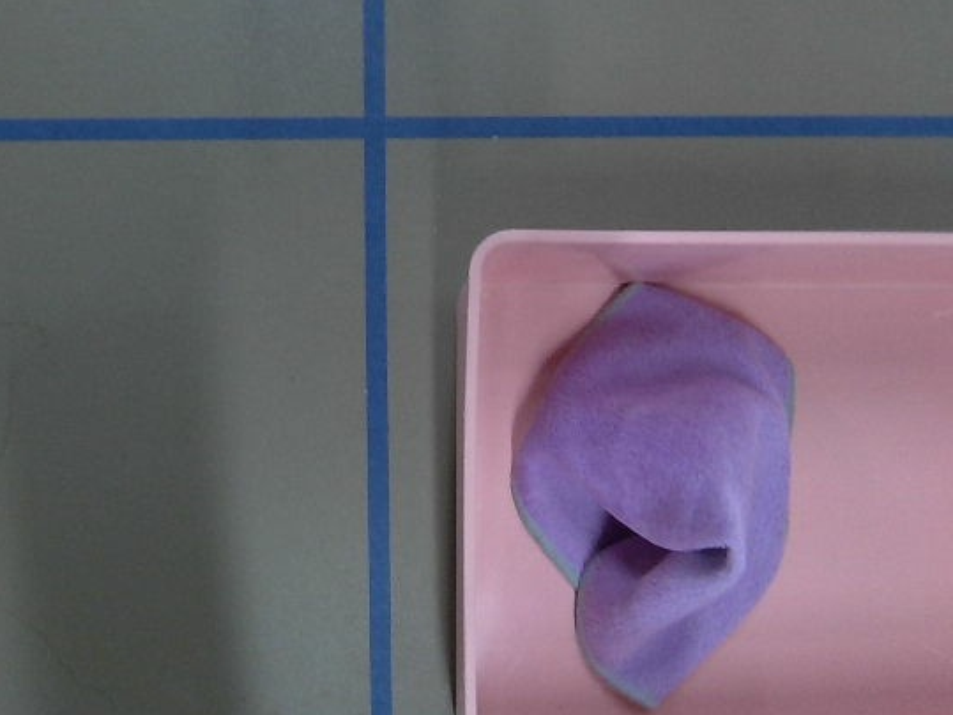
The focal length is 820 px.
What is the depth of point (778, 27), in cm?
39.6
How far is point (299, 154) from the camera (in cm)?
38.5
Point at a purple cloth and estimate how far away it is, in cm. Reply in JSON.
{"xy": [653, 462], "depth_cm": 32.0}
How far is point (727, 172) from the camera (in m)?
0.396
